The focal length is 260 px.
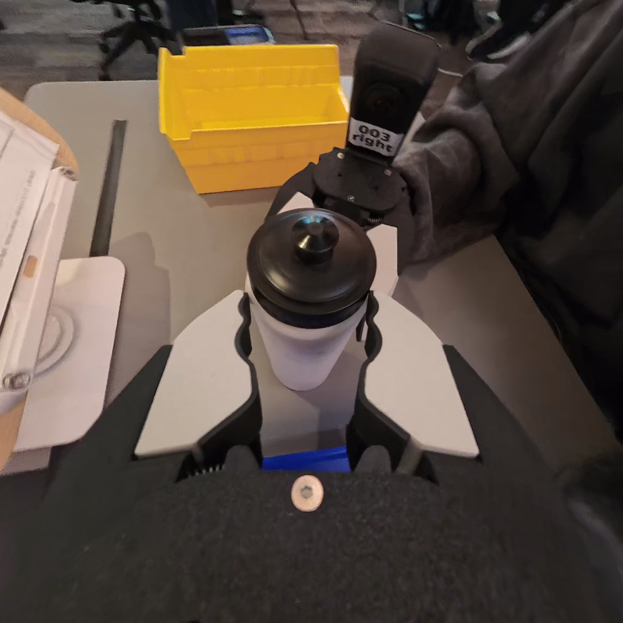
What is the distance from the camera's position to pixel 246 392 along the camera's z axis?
0.239 ft

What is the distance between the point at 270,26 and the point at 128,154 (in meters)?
2.638

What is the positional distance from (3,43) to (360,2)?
2.820 meters

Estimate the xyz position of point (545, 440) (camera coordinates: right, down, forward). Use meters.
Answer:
(0.264, 0.145, 0.294)

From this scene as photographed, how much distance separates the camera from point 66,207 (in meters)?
0.223

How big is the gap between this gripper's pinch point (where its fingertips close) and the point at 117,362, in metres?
0.277

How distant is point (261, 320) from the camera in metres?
0.142

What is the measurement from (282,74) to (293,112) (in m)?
0.059

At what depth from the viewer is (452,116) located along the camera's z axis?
1.197ft

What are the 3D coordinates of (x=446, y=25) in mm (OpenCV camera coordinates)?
(1195, -2535, 2316)

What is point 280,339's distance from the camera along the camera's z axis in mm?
145

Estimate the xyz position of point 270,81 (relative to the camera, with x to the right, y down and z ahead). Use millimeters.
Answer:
(-72, -403, 459)

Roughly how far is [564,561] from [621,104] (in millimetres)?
461

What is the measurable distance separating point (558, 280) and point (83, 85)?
89.5 cm

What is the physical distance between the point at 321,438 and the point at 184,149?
393 mm

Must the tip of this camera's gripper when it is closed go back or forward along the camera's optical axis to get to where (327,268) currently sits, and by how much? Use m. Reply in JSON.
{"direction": "back", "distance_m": 0.023}

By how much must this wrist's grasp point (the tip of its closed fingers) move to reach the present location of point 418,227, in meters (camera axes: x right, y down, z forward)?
(0.131, -0.093, 0.176)

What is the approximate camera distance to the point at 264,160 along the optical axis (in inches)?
14.89

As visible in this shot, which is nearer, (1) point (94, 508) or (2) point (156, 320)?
(1) point (94, 508)

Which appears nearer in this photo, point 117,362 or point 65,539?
point 65,539

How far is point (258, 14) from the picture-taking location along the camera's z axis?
214.1cm

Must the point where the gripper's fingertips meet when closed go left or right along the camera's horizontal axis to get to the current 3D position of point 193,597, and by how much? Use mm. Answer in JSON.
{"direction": "left", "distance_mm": 16}

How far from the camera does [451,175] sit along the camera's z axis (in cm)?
34.5

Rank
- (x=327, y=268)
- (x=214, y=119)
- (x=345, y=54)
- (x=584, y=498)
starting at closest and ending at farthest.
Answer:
1. (x=327, y=268)
2. (x=584, y=498)
3. (x=214, y=119)
4. (x=345, y=54)

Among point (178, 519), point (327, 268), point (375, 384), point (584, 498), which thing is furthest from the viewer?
point (584, 498)

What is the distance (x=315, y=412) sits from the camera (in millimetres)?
290

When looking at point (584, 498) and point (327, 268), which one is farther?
point (584, 498)
